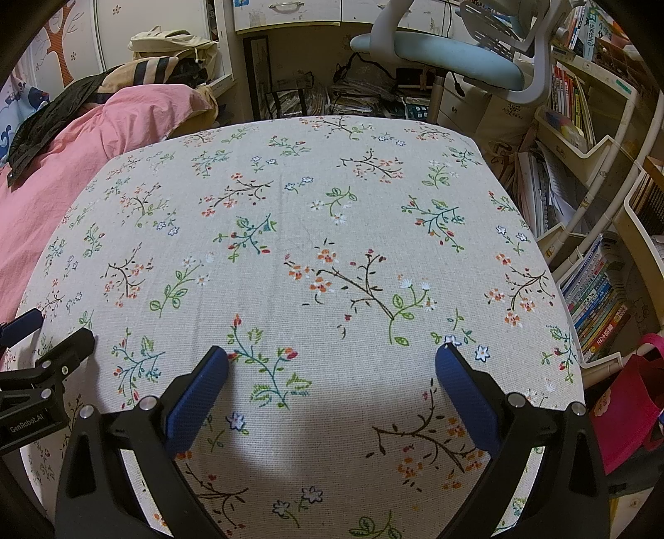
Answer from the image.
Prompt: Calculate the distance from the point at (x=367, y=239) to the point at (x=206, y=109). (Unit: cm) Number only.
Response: 67.1

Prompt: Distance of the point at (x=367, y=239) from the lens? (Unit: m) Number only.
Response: 0.155

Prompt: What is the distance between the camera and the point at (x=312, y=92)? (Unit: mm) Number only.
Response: 1059

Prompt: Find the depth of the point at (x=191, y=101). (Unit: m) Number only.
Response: 0.424

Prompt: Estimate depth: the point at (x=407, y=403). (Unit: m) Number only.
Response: 0.101

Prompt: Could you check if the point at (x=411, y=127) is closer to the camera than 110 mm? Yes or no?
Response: No

